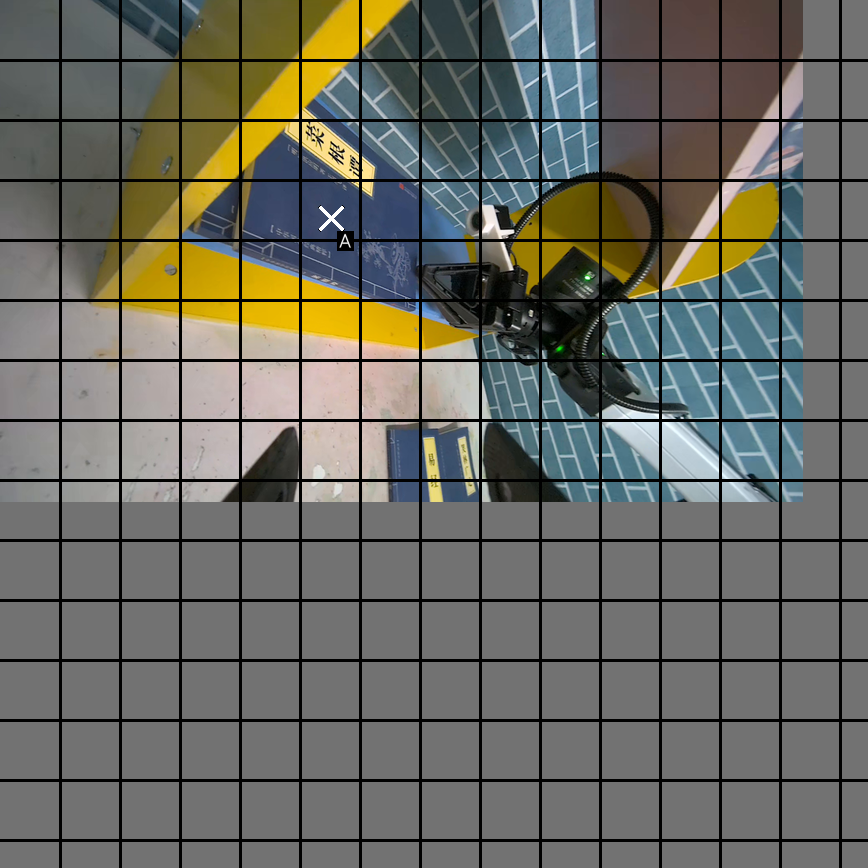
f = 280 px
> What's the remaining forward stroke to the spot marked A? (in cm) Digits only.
15.4
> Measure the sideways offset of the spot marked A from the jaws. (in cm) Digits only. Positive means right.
-4.4
